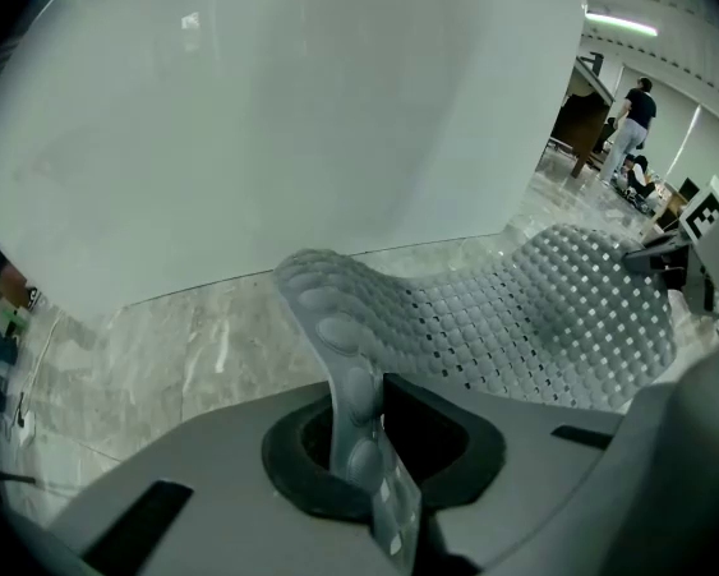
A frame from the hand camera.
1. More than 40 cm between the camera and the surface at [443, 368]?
No.
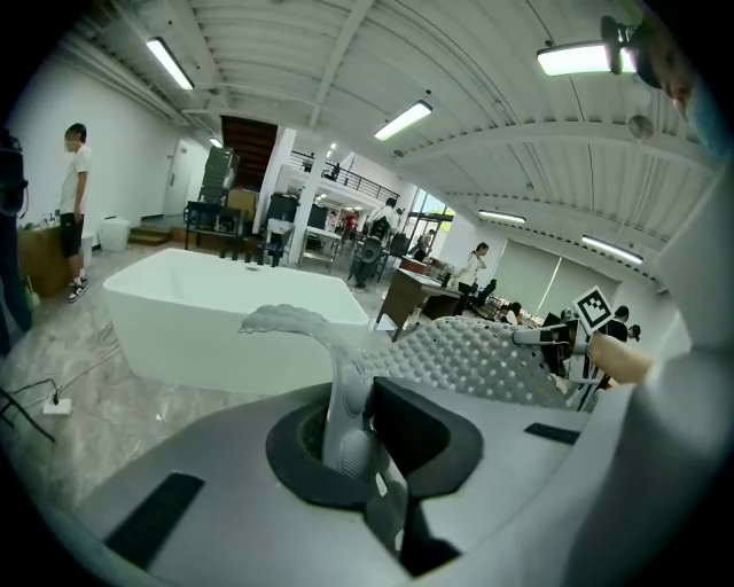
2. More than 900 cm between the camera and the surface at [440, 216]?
No.
